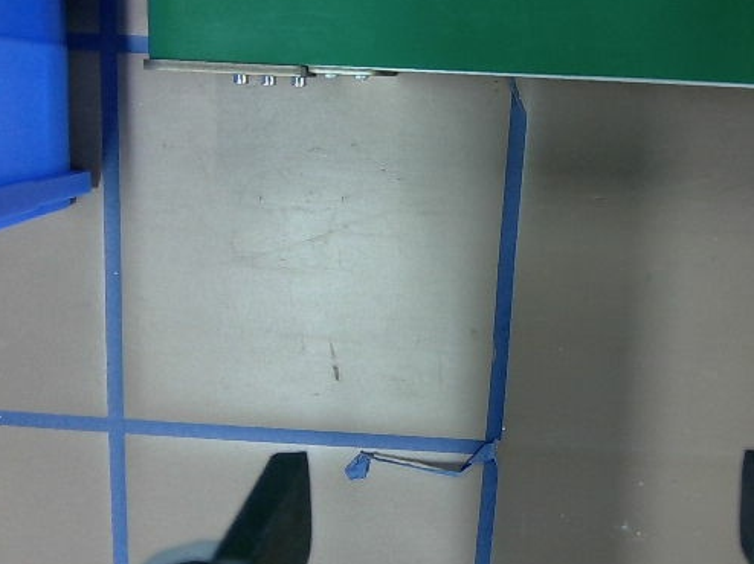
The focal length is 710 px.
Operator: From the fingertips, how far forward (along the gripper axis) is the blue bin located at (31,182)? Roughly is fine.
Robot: About 0.21 metres.
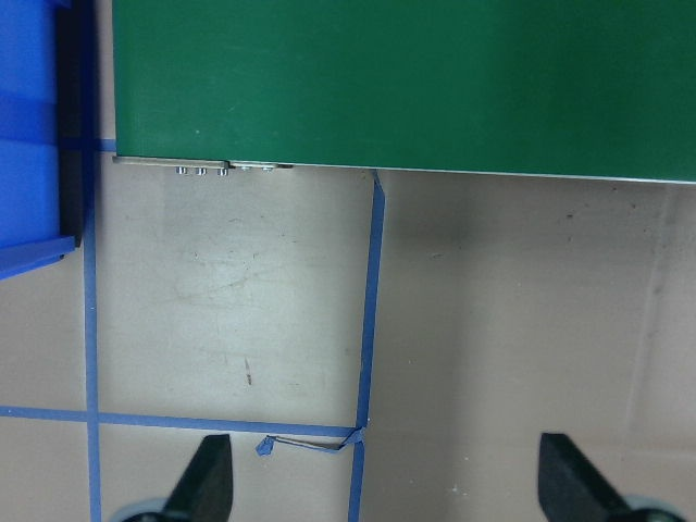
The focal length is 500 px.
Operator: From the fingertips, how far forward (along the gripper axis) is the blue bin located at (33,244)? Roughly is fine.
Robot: About 0.21 metres.
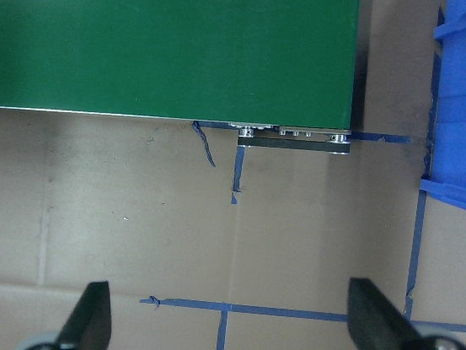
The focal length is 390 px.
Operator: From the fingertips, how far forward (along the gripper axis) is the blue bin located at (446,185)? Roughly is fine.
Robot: About 0.29 metres.
